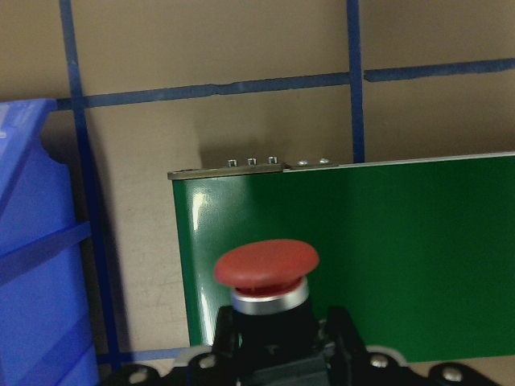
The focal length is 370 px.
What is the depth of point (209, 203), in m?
0.265
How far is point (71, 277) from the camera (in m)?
0.318
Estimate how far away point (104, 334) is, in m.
0.353
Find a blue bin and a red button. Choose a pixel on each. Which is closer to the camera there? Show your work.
Blue bin: pixel (47, 349), depth ≈ 27.5 cm
Red button: pixel (267, 267), depth ≈ 14.5 cm
Compare the depths: 14.5 < 27.5
Answer: red button
